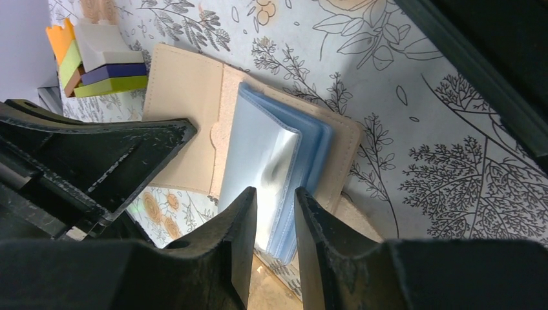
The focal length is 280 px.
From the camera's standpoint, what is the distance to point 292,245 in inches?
6.60

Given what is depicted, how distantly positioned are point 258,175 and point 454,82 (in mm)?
103

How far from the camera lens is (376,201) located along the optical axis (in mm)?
139

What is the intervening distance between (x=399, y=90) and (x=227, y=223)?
8.8cm

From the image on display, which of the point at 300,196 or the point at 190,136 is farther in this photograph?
the point at 190,136

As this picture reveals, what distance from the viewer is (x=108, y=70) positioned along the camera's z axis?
21.8cm

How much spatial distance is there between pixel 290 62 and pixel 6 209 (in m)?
0.188

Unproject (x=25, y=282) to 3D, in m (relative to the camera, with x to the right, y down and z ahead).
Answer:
(-0.028, 0.014, 0.031)

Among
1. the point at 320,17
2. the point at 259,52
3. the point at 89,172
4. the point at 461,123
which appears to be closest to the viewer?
the point at 461,123

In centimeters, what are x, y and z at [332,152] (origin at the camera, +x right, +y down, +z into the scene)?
(2.8, -0.3, 14.2)

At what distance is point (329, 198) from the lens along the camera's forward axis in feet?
0.491

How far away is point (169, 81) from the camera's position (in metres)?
0.193

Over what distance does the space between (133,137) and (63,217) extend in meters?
0.063

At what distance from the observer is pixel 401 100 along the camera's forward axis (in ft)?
0.388

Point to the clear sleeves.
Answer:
(271, 154)

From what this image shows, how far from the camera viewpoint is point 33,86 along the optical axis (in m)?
0.482

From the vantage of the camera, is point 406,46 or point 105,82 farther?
point 105,82

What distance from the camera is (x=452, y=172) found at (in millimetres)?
114
